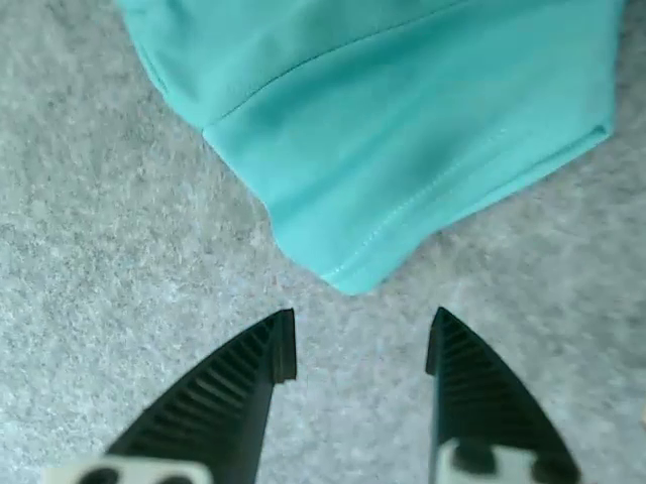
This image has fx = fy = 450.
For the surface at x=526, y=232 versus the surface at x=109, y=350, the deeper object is the surface at x=109, y=350.
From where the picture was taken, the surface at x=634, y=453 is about 19 cm away.
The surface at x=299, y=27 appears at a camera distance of 15 cm.
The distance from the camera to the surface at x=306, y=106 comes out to 16 cm.
